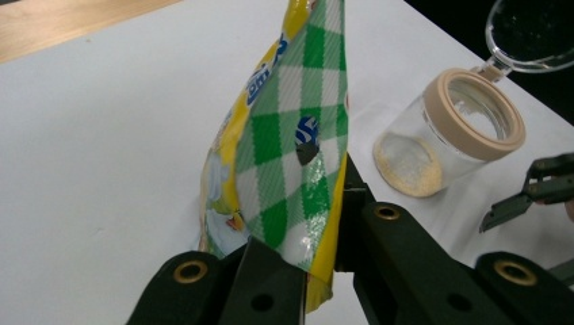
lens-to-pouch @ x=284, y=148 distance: 0.069 metres
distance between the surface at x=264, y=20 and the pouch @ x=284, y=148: 0.327 metres
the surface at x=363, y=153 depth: 0.295 metres
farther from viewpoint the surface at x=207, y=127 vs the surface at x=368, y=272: The surface at x=207, y=127
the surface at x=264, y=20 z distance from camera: 0.349 metres
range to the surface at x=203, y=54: 0.298 metres
